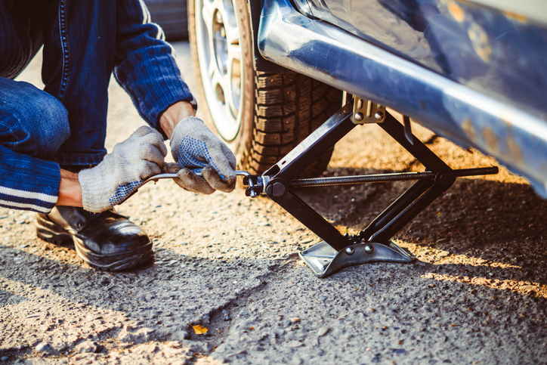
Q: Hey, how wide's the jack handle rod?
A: 1.1 cm
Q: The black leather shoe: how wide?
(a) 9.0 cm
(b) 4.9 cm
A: (a) 9.0 cm
